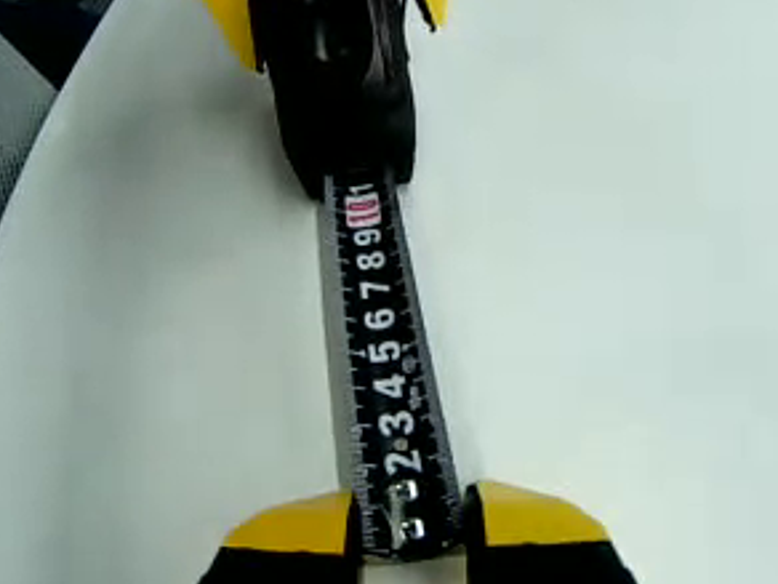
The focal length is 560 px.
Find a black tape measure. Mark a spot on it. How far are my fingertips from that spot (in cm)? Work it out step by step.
Where the fingertips would meet: at (432, 484), depth ≈ 12.5 cm
Black tape measure: at (406, 492), depth ≈ 11.1 cm
Forward = object depth − fingertip depth = 11.1 − 12.5 = -1.4 cm
Right of the fingertips ≈ -0.6 cm
Down from the fingertips ≈ -0.5 cm
Straight-line distance = √(forward² + right² + down²) = √((-1.4)² + (-0.6)² + (-0.5)²) = 1.6 cm
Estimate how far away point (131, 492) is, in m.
0.128
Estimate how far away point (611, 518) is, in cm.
11.7
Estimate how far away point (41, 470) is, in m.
0.131
